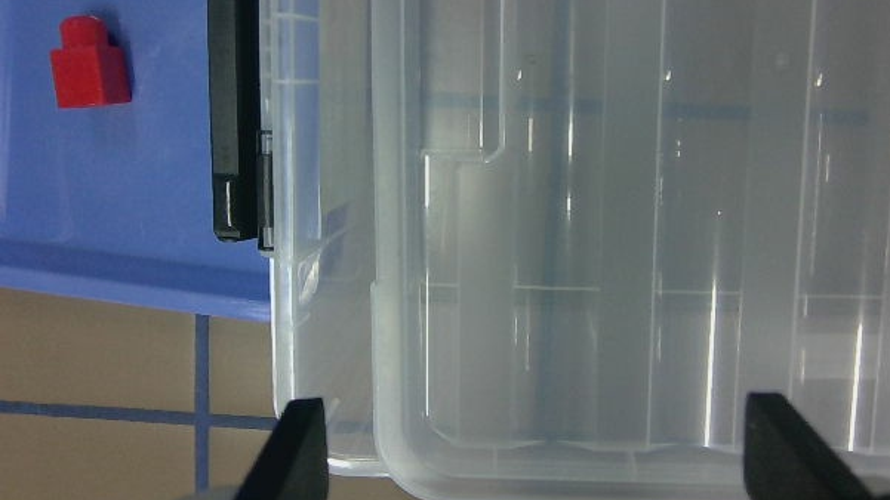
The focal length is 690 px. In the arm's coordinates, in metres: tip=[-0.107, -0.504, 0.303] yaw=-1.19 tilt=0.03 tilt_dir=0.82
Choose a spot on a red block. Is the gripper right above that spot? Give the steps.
Red block: at (91, 76)
Where the gripper would land: (505, 210)
Offset right in the image: about -0.256 m
Offset up in the image: about 0.094 m
Image right, in the arm's axes = (cos(yaw), sin(yaw)) = (cos(-1.19), sin(-1.19)) = (0.372, -0.928)
Image up, in the arm's axes = (-sin(yaw), cos(yaw)) = (0.928, 0.372)
Move = offset right * image right + offset up * image up = -0.256 * (0.372, -0.928) + 0.094 * (0.928, 0.372) = (-0.008, 0.273) m
Target = tip + move = (-0.107, -0.504) + (-0.008, 0.273) = (-0.115, -0.231) m
Length of the move = sqrt((-0.008)^2 + 0.273^2) = 0.273 m
Lined up (within 0.02 m)? 0.273 >= 0.02, so no
